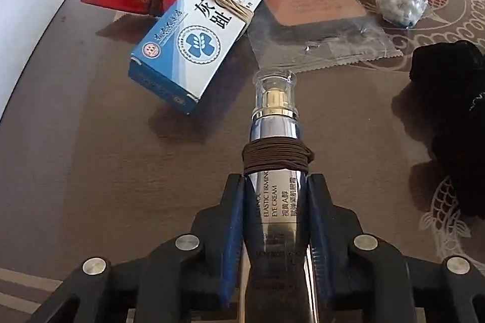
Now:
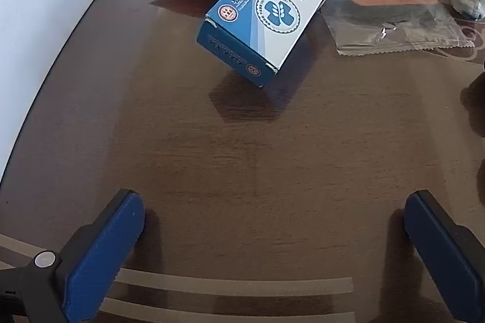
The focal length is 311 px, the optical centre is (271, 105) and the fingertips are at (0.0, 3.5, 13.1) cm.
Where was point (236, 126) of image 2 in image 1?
[171, 151]
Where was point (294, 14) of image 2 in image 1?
[214, 44]
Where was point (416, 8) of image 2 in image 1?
[342, 22]
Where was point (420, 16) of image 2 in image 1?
[346, 30]
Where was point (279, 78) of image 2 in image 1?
[208, 103]
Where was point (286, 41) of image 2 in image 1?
[206, 72]
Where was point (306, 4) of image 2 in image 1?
[227, 33]
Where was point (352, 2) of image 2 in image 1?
[277, 22]
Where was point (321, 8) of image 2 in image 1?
[245, 34]
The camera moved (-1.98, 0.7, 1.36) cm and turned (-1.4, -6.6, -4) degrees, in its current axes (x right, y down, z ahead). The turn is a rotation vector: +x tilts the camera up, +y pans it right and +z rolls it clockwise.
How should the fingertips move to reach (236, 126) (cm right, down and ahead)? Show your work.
Same point in image 1: (171, 151)
Lens distortion: too large to triangulate
Depth by eye ~ 14.2 cm
Right of the camera = (x - centre x) * depth / focal length = (236 - 271) * 14.2 / 311 = -1.6 cm
Down from the camera = (y - centre y) * depth / focal length = (126 - 105) * 14.2 / 311 = 1.0 cm
Offset = (right, down, depth) - fingertips = (-1.6, 1.0, 14.2) - (0.0, 3.5, 13.1) = (-1.6, -2.5, 1.1) cm
Would the fingertips close on that exact spot? no
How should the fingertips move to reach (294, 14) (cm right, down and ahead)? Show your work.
Same point in image 1: (214, 44)
Lens distortion: small
Corrected for the turn = (214, 44) rotated by (1.4, 6.6, 4) degrees = (255, 34)
Shift in x = 255 - 294 = -39 px
Pixels from centre = 255 - 271 = -16 px
Depth = (focal length * move right - pixels from centre * move ahead) / shift = (311 * (-1.98) - (-16) * 1.36) / (-39) = (-615.78 - (-21.76)) / (-39) = -594.02 / (-39) = 15.2 cm
Right of the camera ~ 1.1 cm
Down from the camera ~ -4.6 cm
Offset = (right, down, depth) - fingertips = (1.1, -4.6, 15.2) - (0.0, 3.5, 13.1) = (1.1, -8.1, 2.1) cm
Would the fingertips close on that exact spot? no
